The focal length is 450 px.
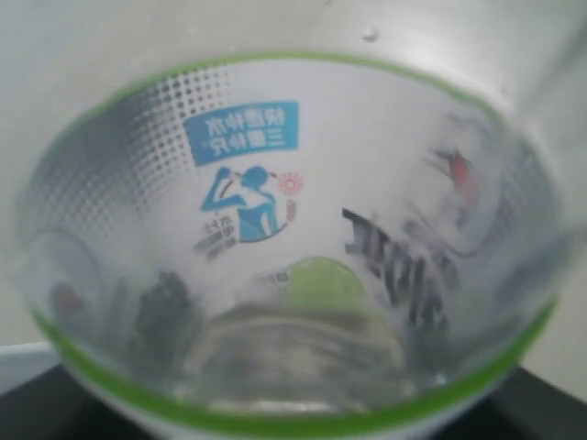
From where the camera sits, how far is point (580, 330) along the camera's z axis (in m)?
0.173

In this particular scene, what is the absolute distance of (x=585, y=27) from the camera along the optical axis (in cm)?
34.8

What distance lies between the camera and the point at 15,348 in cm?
20.3

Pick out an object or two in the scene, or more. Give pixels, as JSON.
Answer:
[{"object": "label", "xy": [276, 211]}]
